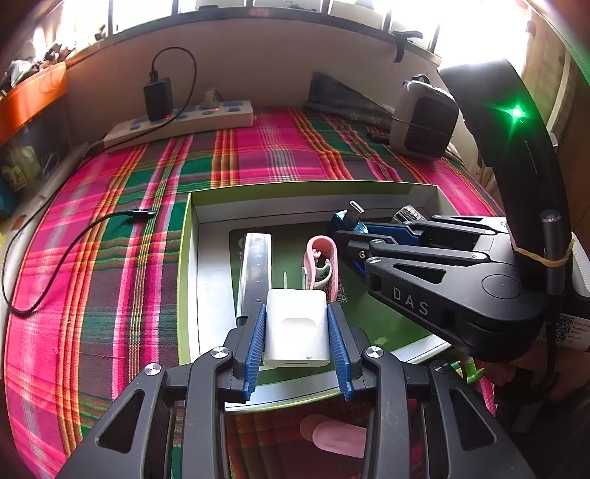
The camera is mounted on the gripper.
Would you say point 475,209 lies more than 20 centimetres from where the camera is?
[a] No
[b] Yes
b
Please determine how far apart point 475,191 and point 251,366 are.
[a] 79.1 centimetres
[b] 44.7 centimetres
b
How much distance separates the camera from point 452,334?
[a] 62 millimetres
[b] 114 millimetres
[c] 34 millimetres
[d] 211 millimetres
a
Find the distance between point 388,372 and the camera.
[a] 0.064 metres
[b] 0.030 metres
a
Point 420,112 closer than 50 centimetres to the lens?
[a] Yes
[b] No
a
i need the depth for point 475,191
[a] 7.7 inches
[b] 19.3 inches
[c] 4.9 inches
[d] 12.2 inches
d
